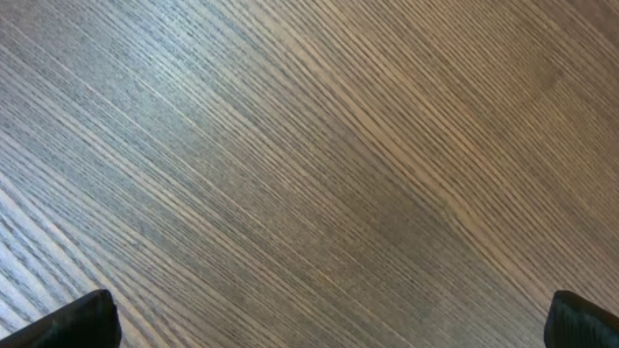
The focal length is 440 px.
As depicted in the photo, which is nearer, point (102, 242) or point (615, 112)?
point (102, 242)

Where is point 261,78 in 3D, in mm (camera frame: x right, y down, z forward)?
(-22, -45, 207)

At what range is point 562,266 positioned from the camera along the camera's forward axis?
0.731 feet

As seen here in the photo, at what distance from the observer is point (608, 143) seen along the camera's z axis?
0.225 meters

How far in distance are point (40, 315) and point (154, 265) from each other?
0.051 meters

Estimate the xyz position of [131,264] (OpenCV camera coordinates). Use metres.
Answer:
(-0.078, 0.040, 0.202)

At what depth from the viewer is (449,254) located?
217mm

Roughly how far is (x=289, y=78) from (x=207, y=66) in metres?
0.038

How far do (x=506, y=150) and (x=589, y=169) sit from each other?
4.9cm

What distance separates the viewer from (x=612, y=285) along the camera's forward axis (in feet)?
0.741

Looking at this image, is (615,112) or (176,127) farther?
(615,112)

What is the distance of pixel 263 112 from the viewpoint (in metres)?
0.207

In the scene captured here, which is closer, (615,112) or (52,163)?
(52,163)

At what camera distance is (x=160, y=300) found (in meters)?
0.203

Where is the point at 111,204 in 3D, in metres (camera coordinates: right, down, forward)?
(-0.087, 0.013, 0.201)

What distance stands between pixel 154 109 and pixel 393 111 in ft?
0.364

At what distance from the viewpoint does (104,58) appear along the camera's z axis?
200mm

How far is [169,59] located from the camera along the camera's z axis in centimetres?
20.3

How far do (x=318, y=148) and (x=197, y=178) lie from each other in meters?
0.057

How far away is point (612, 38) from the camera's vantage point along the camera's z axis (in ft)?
0.740

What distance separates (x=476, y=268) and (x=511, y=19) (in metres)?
0.129
